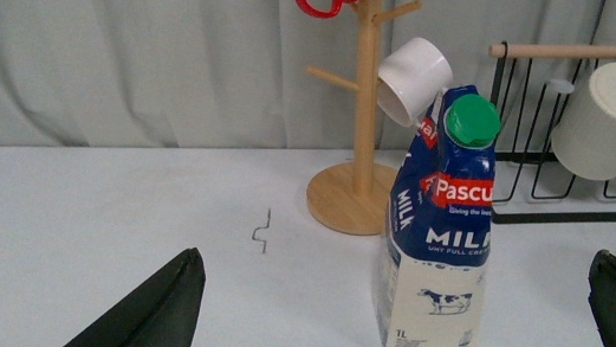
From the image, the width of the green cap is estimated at three centimetres.
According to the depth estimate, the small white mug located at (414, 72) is forty-seven centimetres from the camera.
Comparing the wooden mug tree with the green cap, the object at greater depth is the wooden mug tree.
